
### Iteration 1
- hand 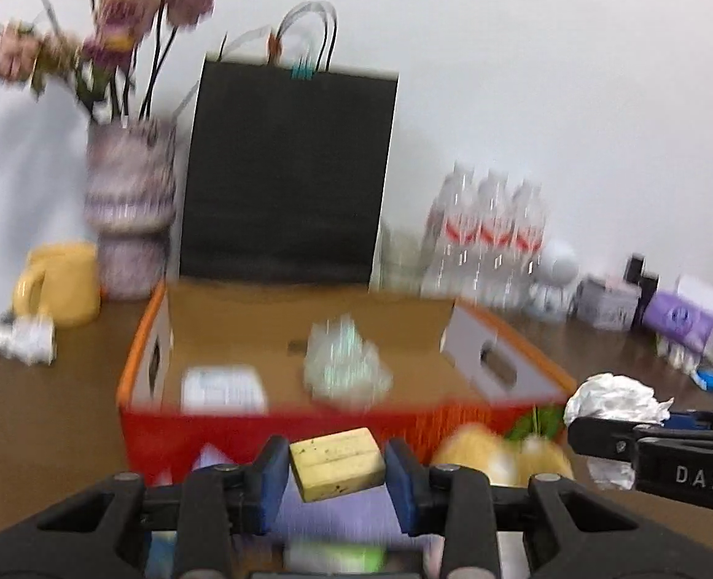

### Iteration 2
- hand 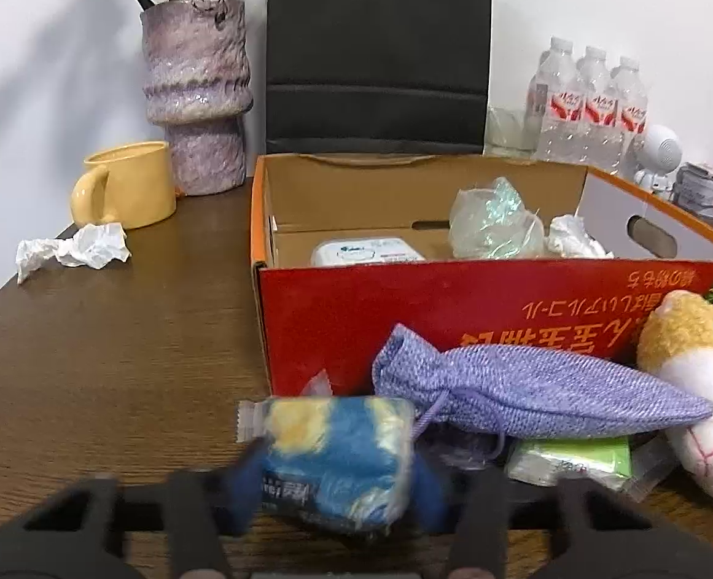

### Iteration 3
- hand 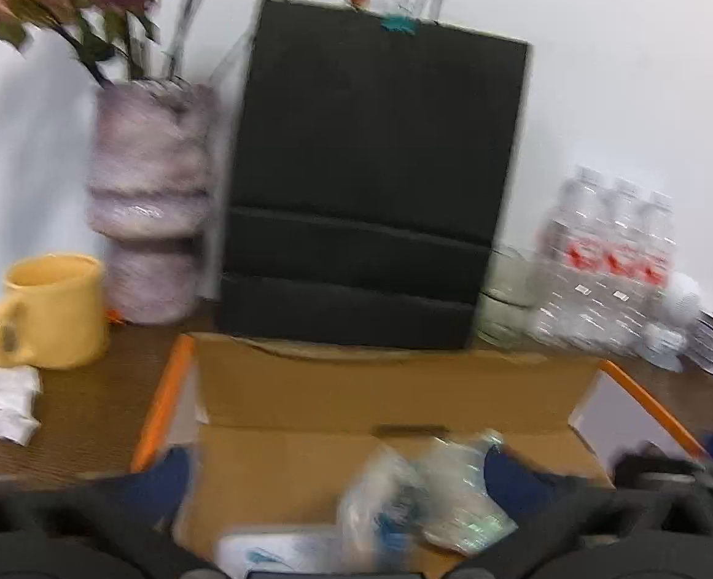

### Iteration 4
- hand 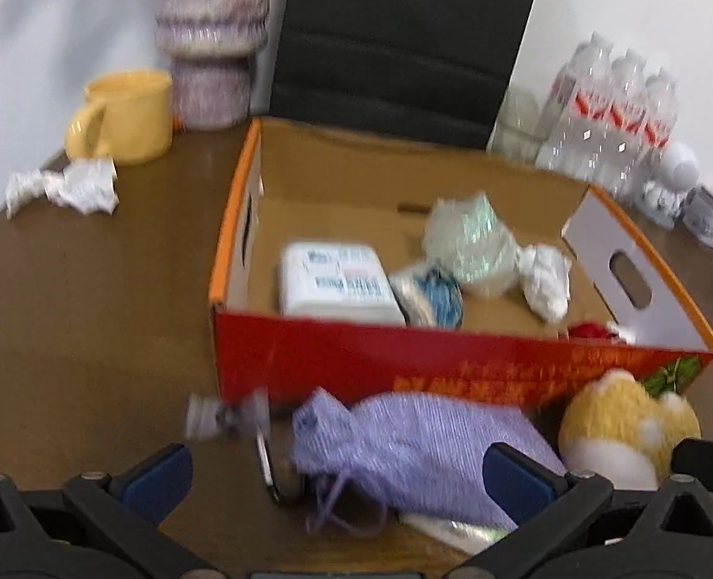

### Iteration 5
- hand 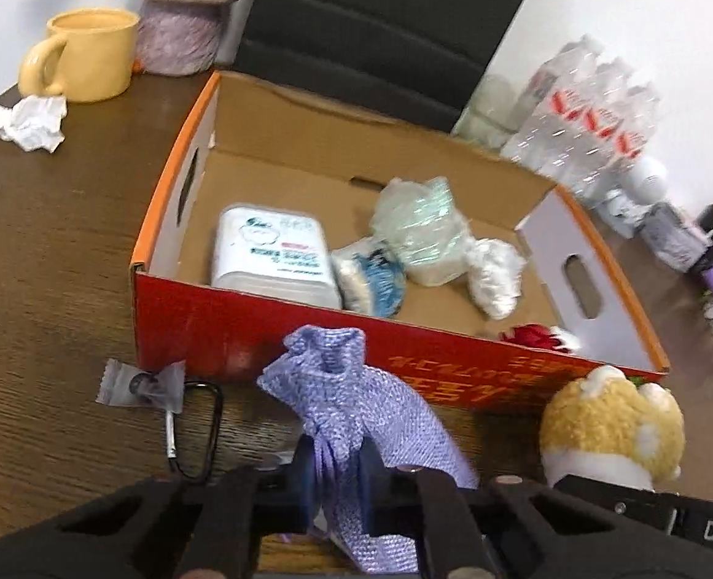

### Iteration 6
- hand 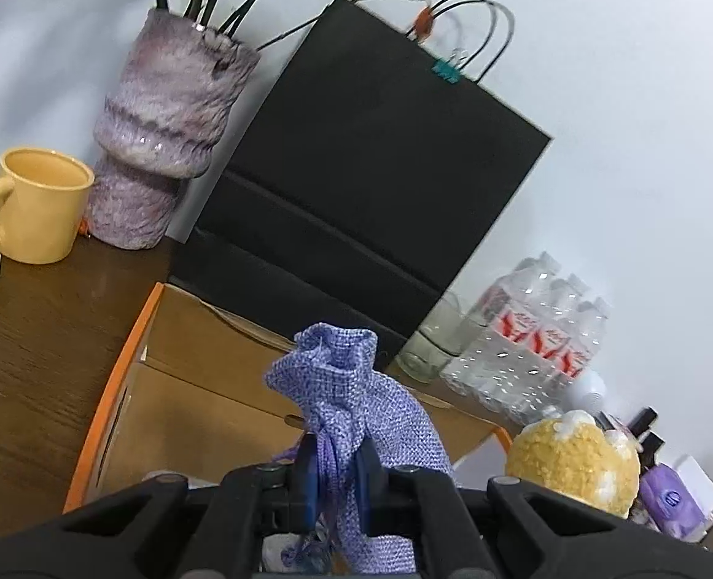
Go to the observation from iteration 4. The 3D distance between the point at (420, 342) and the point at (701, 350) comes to 8.0 inches.
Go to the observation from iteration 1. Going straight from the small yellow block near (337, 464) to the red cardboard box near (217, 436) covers 5.8 inches.
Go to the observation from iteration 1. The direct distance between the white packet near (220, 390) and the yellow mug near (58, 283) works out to 11.6 inches.
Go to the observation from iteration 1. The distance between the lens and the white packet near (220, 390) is 12.3 inches.
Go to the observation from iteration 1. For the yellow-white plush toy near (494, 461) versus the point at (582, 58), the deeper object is the point at (582, 58).
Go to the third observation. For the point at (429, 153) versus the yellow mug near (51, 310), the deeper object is the point at (429, 153).
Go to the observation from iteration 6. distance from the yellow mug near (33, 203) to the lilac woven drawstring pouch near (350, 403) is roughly 12.9 inches
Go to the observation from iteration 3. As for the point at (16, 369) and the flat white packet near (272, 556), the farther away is the point at (16, 369).
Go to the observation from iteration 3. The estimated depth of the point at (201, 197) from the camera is 16.5 inches.
